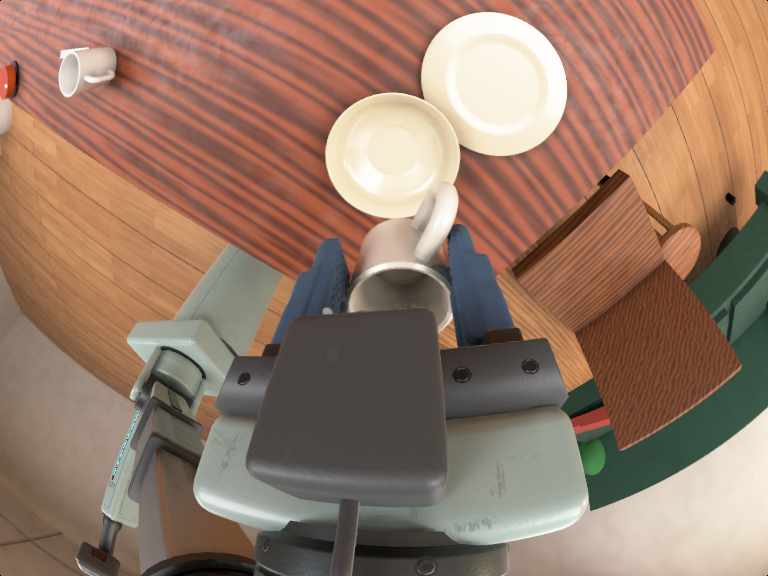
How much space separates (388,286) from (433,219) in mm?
84

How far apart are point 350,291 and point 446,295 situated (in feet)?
0.176

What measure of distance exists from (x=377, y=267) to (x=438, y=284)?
0.189ft

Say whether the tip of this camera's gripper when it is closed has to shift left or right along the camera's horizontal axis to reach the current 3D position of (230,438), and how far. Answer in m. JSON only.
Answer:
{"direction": "left", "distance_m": 0.046}

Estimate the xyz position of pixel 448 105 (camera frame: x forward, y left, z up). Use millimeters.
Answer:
(337, -89, 251)

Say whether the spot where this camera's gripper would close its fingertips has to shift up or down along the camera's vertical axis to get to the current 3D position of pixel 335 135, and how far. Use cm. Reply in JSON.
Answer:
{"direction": "up", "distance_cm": 18.3}

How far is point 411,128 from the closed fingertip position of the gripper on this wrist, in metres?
0.291

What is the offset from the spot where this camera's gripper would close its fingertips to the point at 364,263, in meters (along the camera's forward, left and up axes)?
(-0.008, 0.017, -0.007)

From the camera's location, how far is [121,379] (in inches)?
121.57

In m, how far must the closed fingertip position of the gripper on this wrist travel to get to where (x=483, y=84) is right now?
0.331

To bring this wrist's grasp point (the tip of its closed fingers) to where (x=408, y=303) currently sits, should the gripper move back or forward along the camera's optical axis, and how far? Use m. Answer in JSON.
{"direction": "forward", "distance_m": 0.036}

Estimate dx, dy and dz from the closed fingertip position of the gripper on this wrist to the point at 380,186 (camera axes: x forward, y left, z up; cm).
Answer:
(26.2, 1.2, 13.4)

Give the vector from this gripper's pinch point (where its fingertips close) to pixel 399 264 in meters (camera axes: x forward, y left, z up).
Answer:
(-0.021, -0.001, -0.008)

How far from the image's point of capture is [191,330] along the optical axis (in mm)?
606

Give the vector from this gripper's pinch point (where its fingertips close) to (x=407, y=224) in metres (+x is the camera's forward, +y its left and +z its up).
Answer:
(0.012, -0.008, 0.018)

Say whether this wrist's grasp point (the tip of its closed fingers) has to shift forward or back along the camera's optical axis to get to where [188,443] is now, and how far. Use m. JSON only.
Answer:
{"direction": "forward", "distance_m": 0.080}

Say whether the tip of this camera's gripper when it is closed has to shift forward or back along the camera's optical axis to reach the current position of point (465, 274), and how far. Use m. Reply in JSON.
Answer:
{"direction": "back", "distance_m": 0.046}

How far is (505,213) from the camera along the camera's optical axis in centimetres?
44.7

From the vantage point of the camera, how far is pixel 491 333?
0.277ft

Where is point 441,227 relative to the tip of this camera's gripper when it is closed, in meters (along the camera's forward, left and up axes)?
(-0.029, -0.020, 0.008)
